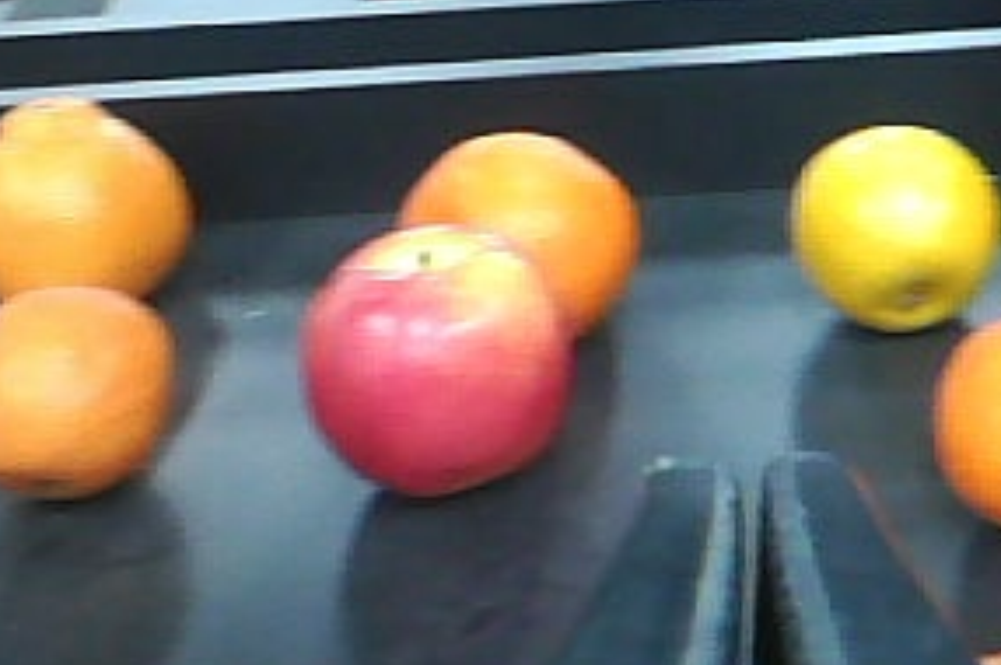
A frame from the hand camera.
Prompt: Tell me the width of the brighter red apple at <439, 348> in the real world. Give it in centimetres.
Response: About 9.1 cm

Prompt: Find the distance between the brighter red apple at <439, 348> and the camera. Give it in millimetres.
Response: About 590 mm

